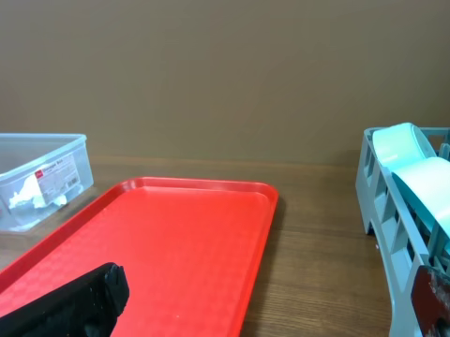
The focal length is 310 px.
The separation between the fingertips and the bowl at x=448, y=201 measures 23.4 centimeters.
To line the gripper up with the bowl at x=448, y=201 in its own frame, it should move 15.9 centimeters to the right and 6.7 centimeters down.
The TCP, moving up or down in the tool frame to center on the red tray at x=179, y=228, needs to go 19.2 centimeters down.
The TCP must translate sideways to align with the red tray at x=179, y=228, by 12.9 centimeters to the left.
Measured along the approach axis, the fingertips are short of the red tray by 29.1 centimeters.
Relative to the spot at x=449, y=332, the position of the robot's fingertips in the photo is higher.
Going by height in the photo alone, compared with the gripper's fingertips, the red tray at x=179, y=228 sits higher.
